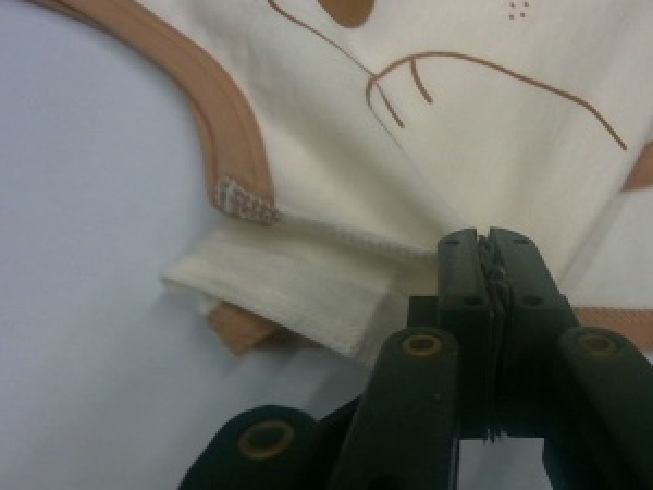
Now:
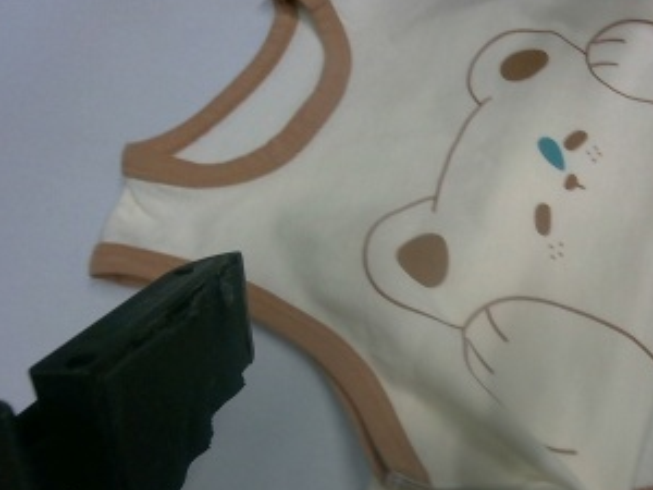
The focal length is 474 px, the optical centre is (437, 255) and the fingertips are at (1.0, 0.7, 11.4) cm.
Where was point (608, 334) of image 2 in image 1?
[563, 104]
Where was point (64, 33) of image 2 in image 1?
out of view
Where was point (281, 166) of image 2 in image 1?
out of view
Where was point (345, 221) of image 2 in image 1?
out of view
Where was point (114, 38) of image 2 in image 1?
out of view
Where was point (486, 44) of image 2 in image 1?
out of view
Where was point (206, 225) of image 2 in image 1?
out of view
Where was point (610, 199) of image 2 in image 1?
out of view
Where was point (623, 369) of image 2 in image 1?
[574, 143]
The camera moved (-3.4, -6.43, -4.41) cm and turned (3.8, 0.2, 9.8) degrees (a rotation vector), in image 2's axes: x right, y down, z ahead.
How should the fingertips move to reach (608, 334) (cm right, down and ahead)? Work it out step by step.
Match in image 1: (563, 104)
Lens distortion: small
Without the rotation = (563, 104) rotated by (-3.8, -0.2, -9.8) degrees = (534, 119)
Disparity in y = 119 − 334 = -215 px
Pixels from centre = 119 − 255 = -136 px
Depth = (focal length × move down − pixels from centre × move ahead) / disparity = (474 × (-6.43) − (-136) × (-4.41)) / (-215) = (-3047.82 − 599.76) / (-215) = -3647.58 / (-215) = 17.0 cm
Right of the camera = (x − centre x) × depth / focal length = (608 − 437) × 17.0 / 474 = 6.1 cm
Down from the camera = (y − centre y) × depth / focal length = (334 − 255) × 17.0 / 474 = 2.8 cm
From the fingertips = (right, down, depth) − fingertips = (6.1, 2.8, 17.0) − (1.0, 0.7, 11.4) = (5.1, 2.1, 5.6) cm
Between the fingers? no
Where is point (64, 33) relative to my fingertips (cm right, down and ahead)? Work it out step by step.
Match in image 1: out of view, so can't triangulate
Depth ≈ 22.9 cm
Right of the camera ≈ -18.2 cm
Down from the camera ≈ -10.8 cm
From the fingertips = (right, down, depth) − fingertips = (-18.2, -10.8, 22.9) − (1.0, 0.7, 11.4) = (-19.2, -11.5, 11.5) cm
Between the fingers? no
